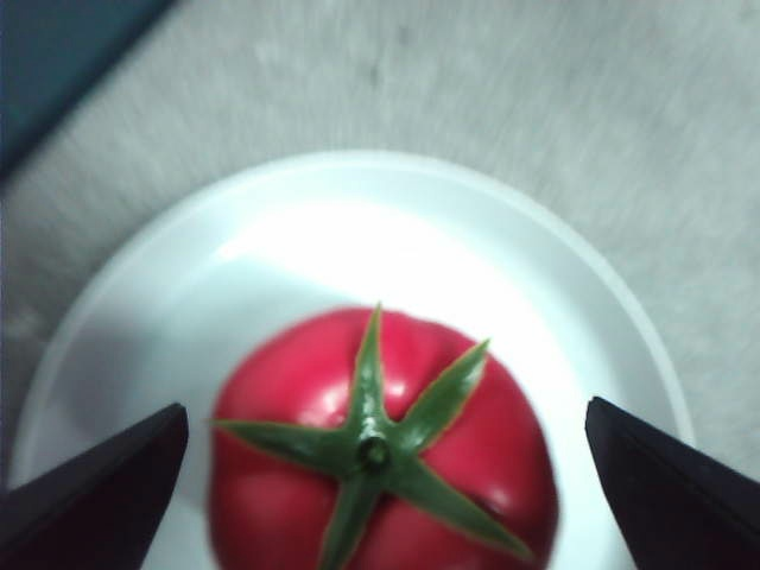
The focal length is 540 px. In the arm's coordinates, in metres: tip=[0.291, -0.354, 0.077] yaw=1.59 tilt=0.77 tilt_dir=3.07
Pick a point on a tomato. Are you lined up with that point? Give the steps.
Tomato: at (380, 463)
Going straight down, the gripper lands at: (393, 415)
Gap right in the picture ≈ -0.004 m
Gap up in the picture ≈ -0.012 m
Picture right, in the arm's axes = (cos(yaw), sin(yaw)) = (cos(1.59), sin(1.59)) = (-0.019, 1.000)
Picture up, in the arm's axes = (-sin(yaw), cos(yaw)) = (-1.000, -0.019)
Move = gap right × picture right + gap up × picture up = -0.004 × (-0.019, 1.000) + (-0.012) × (-1.000, -0.019) = (0.012, -0.004) m
Target = tip + move = (0.291, -0.354) + (0.012, -0.004) = (0.303, -0.358) m
Distance to move = √(0.012² + (-0.004)²) = 0.013 m
Lined up (within 0.02 m)? 0.013 < 0.02, so yes
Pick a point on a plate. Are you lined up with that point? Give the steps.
Plate: at (143, 309)
Going straight down, the gripper lands at: (393, 415)
Gap right in the picture ≈ -0.072 m
Gap up in the picture ≈ 0.037 m
Picture right, in the arm's axes = (cos(yaw), sin(yaw)) = (cos(1.59), sin(1.59)) = (-0.019, 1.000)
Picture up, in the arm's axes = (-sin(yaw), cos(yaw)) = (-1.000, -0.019)
Move = gap right × picture right + gap up × picture up = -0.072 × (-0.019, 1.000) + 0.037 × (-1.000, -0.019) = (-0.036, -0.073) m
Target = tip + move = (0.291, -0.354) + (-0.036, -0.073) = (0.255, -0.427) m
Distance to move = √((-0.036)² + (-0.073)²) = 0.081 m
Lined up (within 0.02 m)? 0.081 ≥ 0.02, so no
